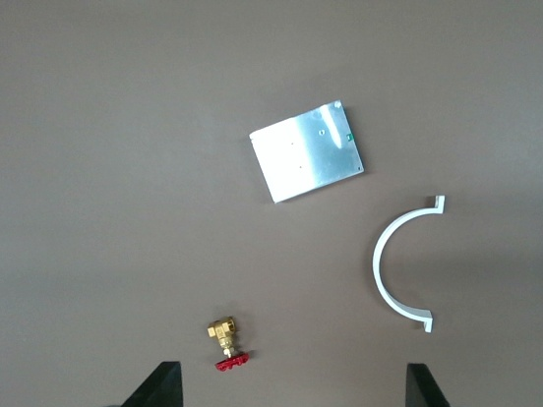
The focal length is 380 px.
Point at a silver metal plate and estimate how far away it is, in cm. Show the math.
Pixel: (307, 151)
Edges: (261, 167), (352, 135)
Apparent size = sqrt((352 - 261)^2 + (167 - 135)^2) = 96 px
Physical size ≈ 12.9 cm
Depth = focal length * physical size / apparent size = 380 * 12.9 / 96 = 51.1 cm
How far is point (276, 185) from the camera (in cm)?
52.0
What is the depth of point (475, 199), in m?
0.54
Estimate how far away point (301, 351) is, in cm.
59.9
